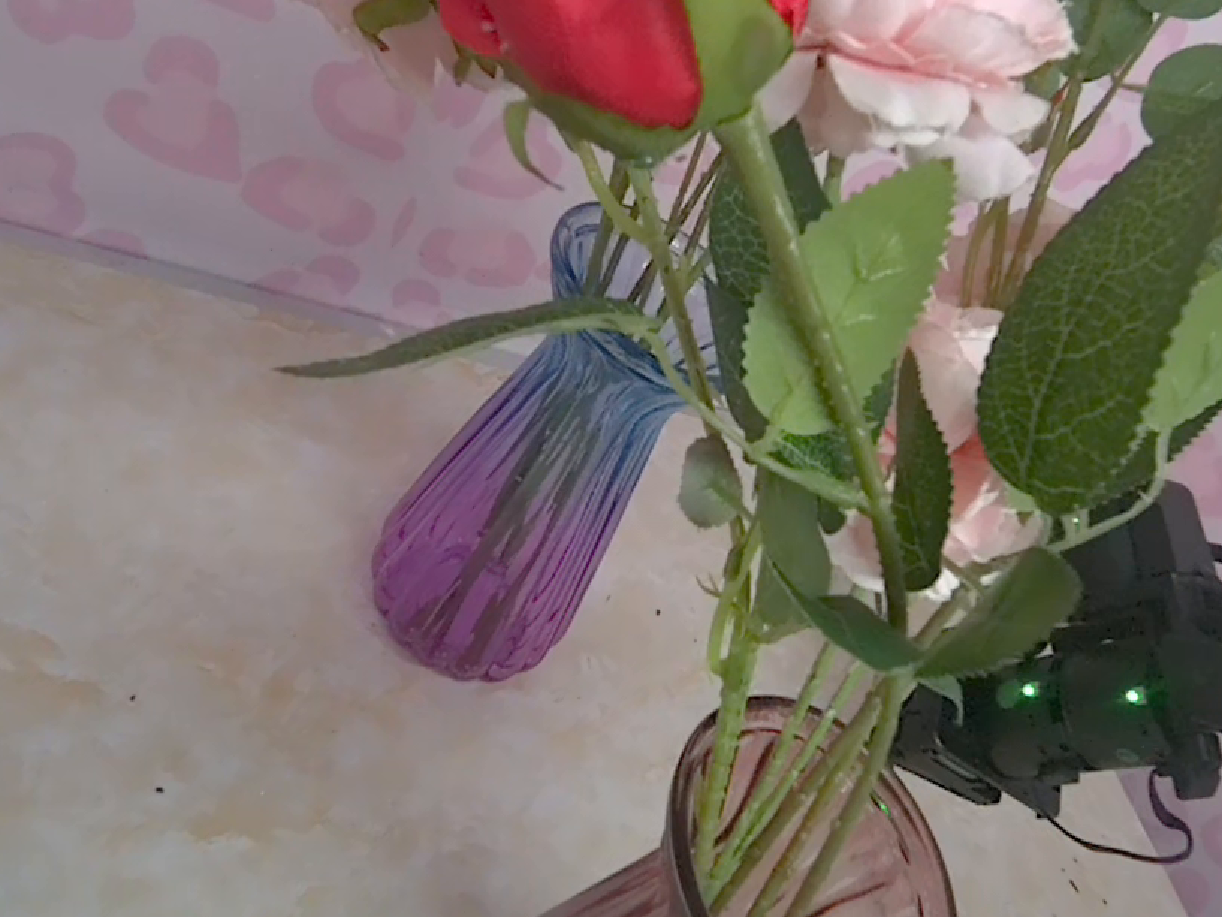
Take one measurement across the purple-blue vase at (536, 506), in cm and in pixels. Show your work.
Actual size ≈ 8.9 cm
Edges: (436, 456), (607, 543)
Size in the image = sqrt((607 - 436)^2 + (543 - 456)^2) = 192 px
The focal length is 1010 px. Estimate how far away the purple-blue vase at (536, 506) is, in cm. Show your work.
Distance from the camera = focal length * actual size / size in the image = 1010 * 8.9 / 192 = 46.8 cm
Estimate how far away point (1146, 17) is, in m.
0.285
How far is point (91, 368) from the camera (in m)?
0.505
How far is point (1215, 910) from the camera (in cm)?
77.6
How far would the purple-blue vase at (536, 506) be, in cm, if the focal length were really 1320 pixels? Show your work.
Distance from the camera = focal length * actual size / size in the image = 1320 * 8.9 / 192 = 61.2 cm
